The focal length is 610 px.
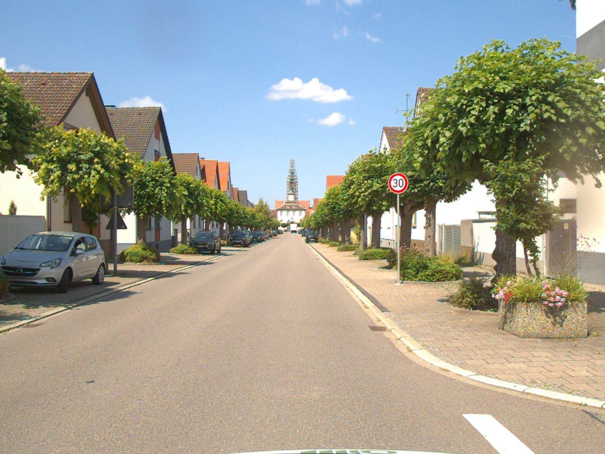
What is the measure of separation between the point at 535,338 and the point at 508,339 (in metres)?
0.40

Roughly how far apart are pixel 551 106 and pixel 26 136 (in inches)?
430

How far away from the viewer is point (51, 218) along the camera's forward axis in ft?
87.0

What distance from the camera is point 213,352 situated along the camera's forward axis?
26.7ft

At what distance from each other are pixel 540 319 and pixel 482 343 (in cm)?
97

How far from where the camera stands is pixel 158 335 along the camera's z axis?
968 cm

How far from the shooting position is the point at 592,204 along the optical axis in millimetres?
15330

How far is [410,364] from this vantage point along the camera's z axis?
24.9 ft

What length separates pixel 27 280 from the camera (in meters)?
15.2

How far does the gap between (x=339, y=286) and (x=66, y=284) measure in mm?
7871

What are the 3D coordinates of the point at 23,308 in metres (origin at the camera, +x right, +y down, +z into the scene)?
(-6.09, 1.70, 13.47)

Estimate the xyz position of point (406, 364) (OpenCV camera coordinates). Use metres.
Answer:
(1.30, 1.64, 7.62)

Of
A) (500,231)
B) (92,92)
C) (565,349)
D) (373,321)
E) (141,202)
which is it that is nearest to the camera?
(565,349)

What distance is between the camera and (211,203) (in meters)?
50.9

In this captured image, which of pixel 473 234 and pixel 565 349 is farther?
pixel 473 234

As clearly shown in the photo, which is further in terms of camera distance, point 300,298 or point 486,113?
point 300,298

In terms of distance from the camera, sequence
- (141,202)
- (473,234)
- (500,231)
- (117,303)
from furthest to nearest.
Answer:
(141,202), (473,234), (117,303), (500,231)

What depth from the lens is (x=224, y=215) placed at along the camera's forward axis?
168ft

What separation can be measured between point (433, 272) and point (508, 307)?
888 cm

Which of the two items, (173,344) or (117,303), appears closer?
(173,344)

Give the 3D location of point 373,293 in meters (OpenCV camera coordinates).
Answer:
(1.98, 1.74, 16.87)

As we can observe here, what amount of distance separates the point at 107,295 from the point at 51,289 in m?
1.70

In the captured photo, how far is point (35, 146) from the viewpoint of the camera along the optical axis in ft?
43.0
